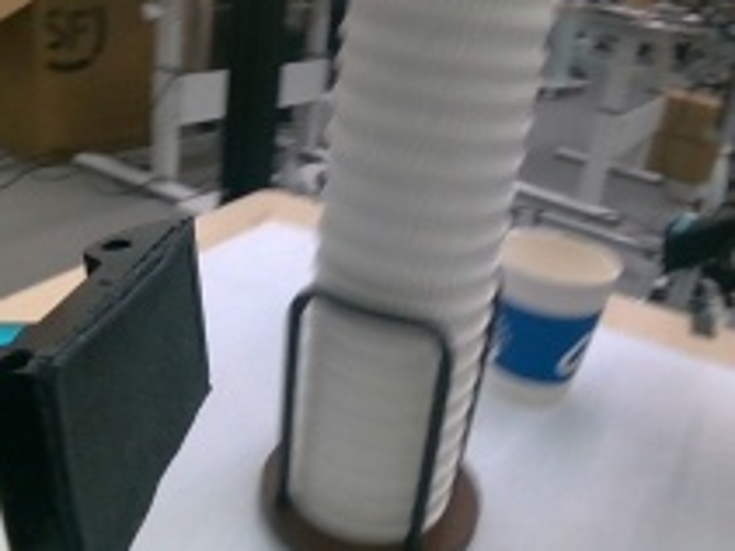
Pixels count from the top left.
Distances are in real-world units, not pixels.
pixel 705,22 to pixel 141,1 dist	1.79 m
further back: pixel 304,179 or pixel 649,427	pixel 304,179
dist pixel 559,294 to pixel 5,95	2.43 m
